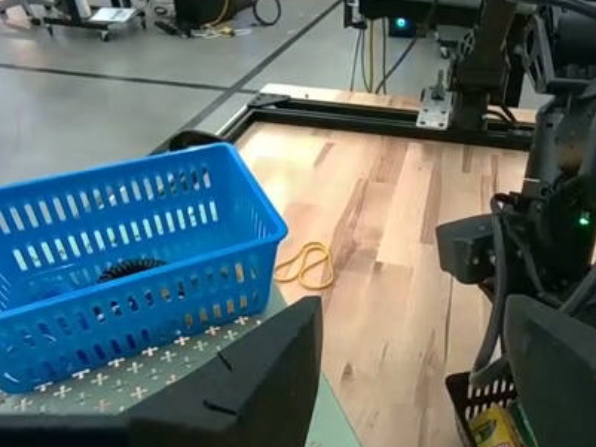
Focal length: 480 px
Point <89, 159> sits nine feet from the camera.
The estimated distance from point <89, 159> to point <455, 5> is seven feet.
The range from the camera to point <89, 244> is one foot.
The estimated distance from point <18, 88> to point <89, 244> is twelve feet.
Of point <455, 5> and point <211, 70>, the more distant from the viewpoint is point <211, 70>.
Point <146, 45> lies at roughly fourteen feet from the camera.
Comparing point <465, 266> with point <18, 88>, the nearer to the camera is point <465, 266>.
